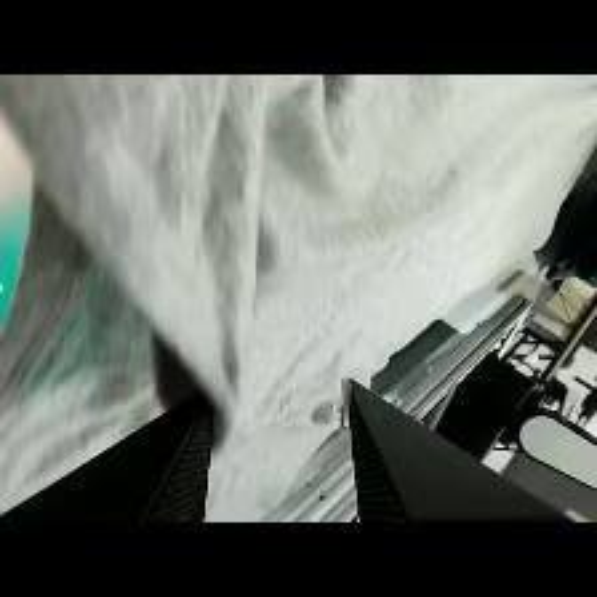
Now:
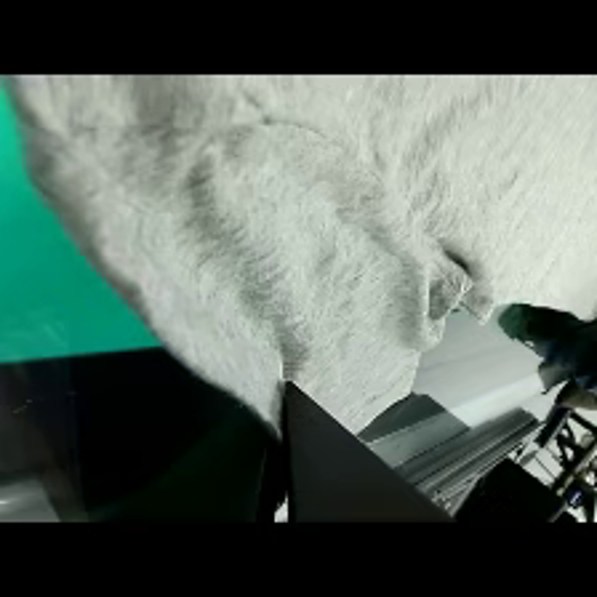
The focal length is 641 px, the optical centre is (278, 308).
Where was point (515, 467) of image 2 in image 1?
[496, 362]
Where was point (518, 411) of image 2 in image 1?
[497, 312]
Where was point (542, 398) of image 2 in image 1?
[526, 286]
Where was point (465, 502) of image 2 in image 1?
[453, 396]
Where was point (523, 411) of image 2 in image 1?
[505, 306]
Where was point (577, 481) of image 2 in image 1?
out of view
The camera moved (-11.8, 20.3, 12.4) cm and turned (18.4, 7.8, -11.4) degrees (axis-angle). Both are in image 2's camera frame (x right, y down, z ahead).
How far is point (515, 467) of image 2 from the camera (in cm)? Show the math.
Same point in image 1: (496, 362)
Lens distortion: small
With the camera's turn undone = (496, 362) rotated by (-18.4, -7.8, 11.4) degrees = (381, 613)
Disparity in y = 613 - 467 = 146 px
Pixels from centre = 613 - 308 = 305 px
Depth = (focal length * move down - pixels from centre * move ahead) / disparity = (641 * 20.3 - 305 * 12.4) / 146 = (13012.3 - 3782) / 146 = 9230.3 / 146 = 63.2 cm
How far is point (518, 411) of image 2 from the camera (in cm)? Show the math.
Same point in image 1: (497, 312)
Lens distortion: small
With the camera's turn undone = (497, 312) rotated by (-18.4, -7.8, 11.4) degrees = (388, 558)
Disparity in y = 558 - 411 = 147 px
Pixels from centre = 558 - 308 = 250 px
Depth = (focal length * move down - pixels from centre * move ahead) / disparity = (641 * 20.3 - 250 * 12.4) / 147 = (13012.3 - 3100) / 147 = 9912.3 / 147 = 67.4 cm
